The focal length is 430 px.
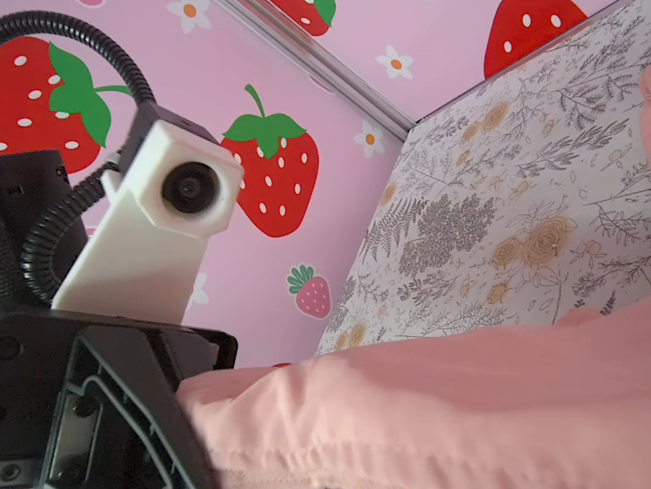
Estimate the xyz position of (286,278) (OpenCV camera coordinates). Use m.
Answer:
(-0.065, 0.057, 0.742)

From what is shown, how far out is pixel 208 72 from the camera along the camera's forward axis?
0.72m

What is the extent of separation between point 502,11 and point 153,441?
23.51 inches

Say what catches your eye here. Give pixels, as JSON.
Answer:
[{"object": "jacket", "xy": [605, 417]}]

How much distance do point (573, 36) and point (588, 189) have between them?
215 mm

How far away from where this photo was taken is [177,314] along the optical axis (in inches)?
7.63

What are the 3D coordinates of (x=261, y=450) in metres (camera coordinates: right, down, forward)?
(-0.016, 0.050, 0.108)

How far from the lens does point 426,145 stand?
683 millimetres

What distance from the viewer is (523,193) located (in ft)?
1.38

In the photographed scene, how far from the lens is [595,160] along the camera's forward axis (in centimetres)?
35.9

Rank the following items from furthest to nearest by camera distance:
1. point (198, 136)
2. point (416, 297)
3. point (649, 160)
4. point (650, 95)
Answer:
point (416, 297) > point (650, 95) > point (649, 160) > point (198, 136)

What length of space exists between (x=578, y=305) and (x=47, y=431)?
320 mm

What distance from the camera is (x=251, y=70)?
74.9cm

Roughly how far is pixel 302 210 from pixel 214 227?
1.936 feet

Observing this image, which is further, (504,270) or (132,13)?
(132,13)

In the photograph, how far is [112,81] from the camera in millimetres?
671

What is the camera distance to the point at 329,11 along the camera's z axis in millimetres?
690

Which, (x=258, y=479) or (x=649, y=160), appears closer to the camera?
(x=258, y=479)
